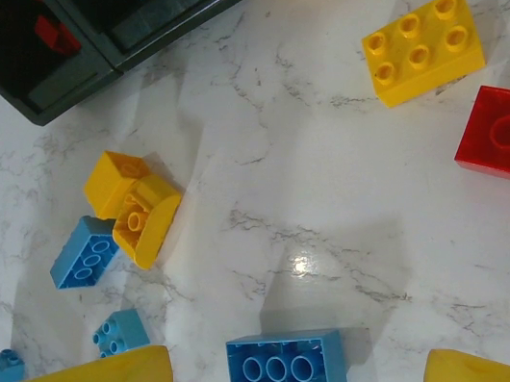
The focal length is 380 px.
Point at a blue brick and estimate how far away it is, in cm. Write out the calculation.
Position in the image: (121, 333)
Edge pixels: (92, 340), (142, 325)
Size in the image = √((142 - 92)² + (340 - 325)²) = 52 px
Physical size ≈ 4.0 cm
Depth = focal length · physical size / size in the image = 380 · 4.0 / 52 = 29.2 cm
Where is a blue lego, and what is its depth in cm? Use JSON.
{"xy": [291, 367], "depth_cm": 19.4}
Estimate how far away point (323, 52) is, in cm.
21.8
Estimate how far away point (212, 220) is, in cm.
25.7
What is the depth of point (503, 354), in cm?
16.4
